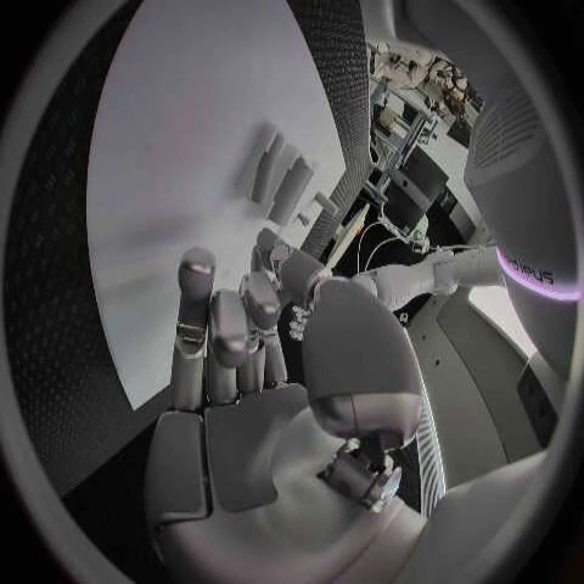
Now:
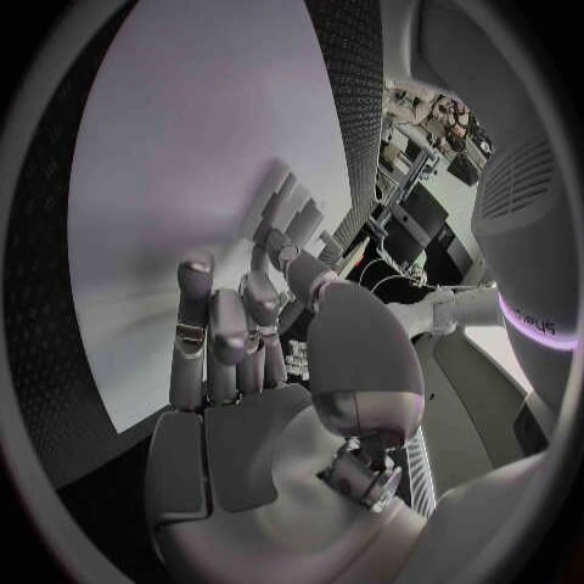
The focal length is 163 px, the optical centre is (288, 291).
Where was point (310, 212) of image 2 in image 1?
[301, 168]
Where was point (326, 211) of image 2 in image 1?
[319, 171]
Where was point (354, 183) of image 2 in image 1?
[346, 146]
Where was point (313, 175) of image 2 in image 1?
[302, 138]
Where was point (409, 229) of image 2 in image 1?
[409, 193]
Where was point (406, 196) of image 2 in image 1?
[405, 160]
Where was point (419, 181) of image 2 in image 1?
[417, 145]
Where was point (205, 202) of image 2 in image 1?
[202, 168]
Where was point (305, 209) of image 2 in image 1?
[296, 166]
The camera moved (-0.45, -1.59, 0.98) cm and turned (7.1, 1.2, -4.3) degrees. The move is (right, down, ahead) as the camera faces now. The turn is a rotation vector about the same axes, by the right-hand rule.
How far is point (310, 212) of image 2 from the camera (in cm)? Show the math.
In image 1: (301, 168)
Lens distortion: too large to triangulate
Estimated depth ≈ 13.9 cm
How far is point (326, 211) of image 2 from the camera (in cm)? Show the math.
In image 1: (319, 171)
Lens distortion: too large to triangulate
Estimated depth ≈ 23.4 cm
